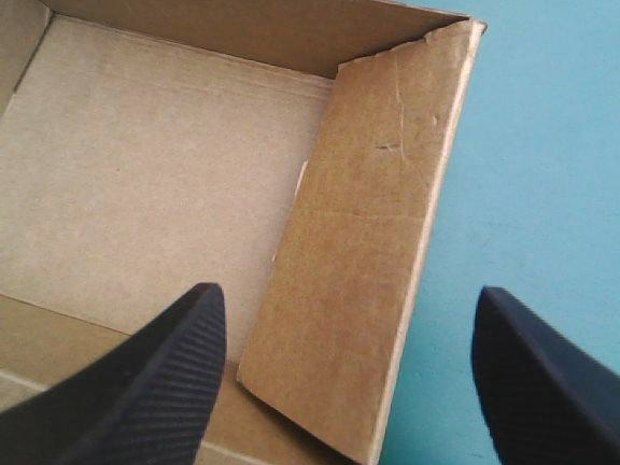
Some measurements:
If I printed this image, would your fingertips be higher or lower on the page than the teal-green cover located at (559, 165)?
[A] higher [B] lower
B
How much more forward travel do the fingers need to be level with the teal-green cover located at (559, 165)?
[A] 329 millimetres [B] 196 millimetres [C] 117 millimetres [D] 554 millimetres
B
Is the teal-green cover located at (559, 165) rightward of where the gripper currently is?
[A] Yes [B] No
A
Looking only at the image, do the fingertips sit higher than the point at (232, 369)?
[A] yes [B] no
A
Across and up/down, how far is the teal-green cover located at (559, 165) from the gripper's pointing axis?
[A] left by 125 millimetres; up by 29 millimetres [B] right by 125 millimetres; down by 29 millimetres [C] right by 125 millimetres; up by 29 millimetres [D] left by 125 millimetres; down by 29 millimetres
B
